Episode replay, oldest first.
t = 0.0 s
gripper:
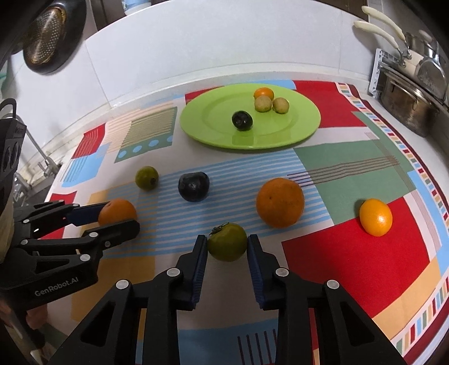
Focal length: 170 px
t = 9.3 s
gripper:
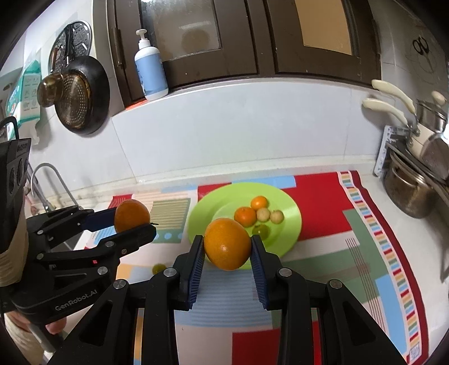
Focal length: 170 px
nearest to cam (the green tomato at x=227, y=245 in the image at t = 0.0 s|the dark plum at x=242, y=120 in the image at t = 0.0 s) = the green tomato
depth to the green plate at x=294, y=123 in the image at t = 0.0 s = 21.4 cm
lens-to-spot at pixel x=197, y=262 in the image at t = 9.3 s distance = 8.9 cm
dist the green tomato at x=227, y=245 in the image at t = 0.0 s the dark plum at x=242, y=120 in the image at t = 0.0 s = 16.2 cm
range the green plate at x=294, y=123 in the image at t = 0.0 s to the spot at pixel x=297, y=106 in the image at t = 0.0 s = 5.7 cm
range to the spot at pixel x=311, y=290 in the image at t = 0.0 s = 6.4 cm
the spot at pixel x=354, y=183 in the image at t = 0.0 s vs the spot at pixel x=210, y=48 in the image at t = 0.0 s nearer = the spot at pixel x=354, y=183 in the image at t = 0.0 s
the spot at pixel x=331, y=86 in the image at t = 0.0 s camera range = 30.4 cm
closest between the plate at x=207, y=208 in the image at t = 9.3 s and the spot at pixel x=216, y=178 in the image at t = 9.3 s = the plate at x=207, y=208 in the image at t = 9.3 s
